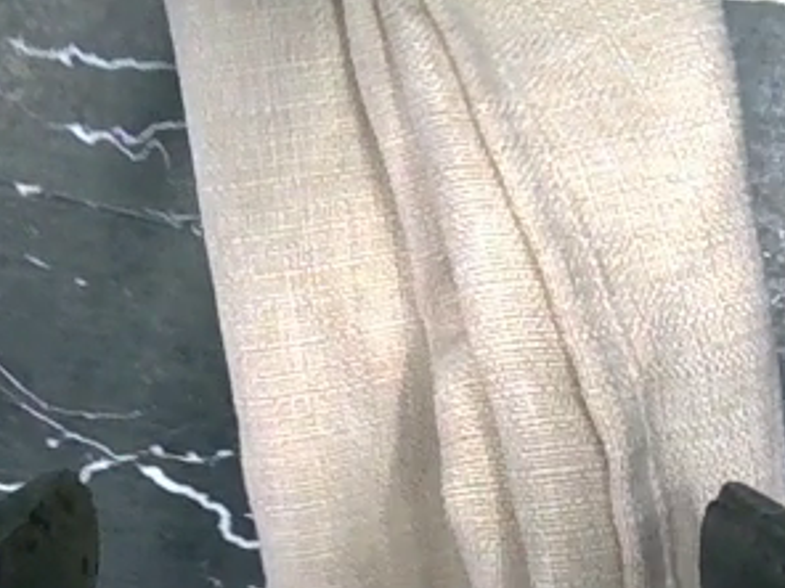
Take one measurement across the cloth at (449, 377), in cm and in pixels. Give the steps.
Physical span ≈ 8.4 cm
Edge pixels: (236, 411), (768, 328)
Span in pixels = sqrt((768 - 236)^2 + (411 - 328)^2) = 538 px
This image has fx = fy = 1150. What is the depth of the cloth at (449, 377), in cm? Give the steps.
Distance from the camera = focal length * physical span / span in pixels = 1150 * 8.4 / 538 = 18.0 cm
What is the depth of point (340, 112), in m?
0.180
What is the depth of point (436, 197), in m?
0.175
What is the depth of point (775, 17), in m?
0.187
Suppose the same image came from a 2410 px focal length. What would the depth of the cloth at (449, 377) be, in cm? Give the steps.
Distance from the camera = focal length * physical span / span in pixels = 2410 * 8.4 / 538 = 37.6 cm
